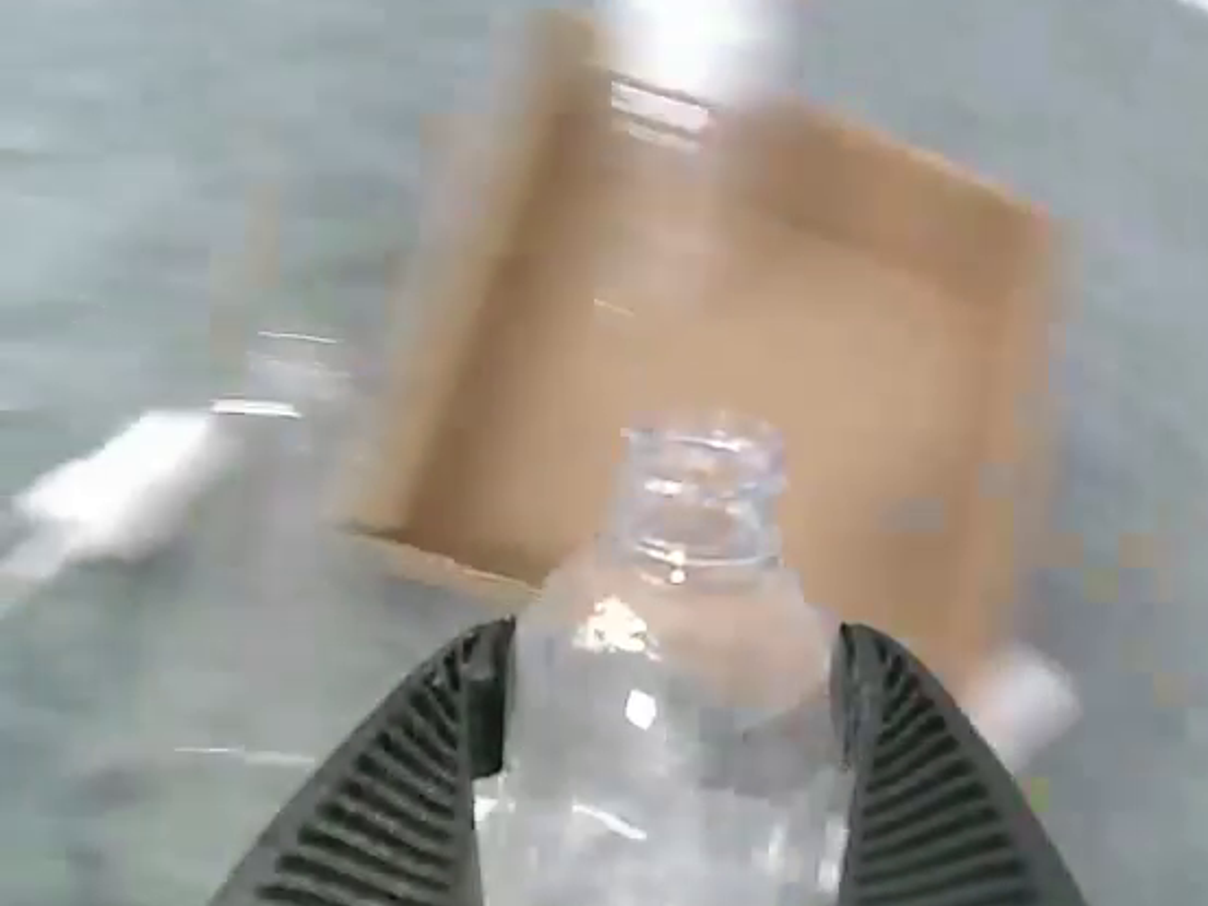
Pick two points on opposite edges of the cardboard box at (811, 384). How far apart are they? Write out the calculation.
True size ~ 20.7 cm
Edge pixels: (421, 274), (1045, 451)
Apparent size = sqrt((1045 - 421)**2 + (451 - 274)**2) = 649 px
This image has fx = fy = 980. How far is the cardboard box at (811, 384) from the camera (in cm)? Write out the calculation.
Depth = focal length * true size / apparent size = 980 * 20.7 / 649 = 31.3 cm
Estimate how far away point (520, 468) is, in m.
0.288
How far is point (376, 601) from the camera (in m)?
0.267
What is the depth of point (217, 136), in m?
0.299
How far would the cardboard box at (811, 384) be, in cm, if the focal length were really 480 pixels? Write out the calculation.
Depth = focal length * true size / apparent size = 480 * 20.7 / 649 = 15.3 cm
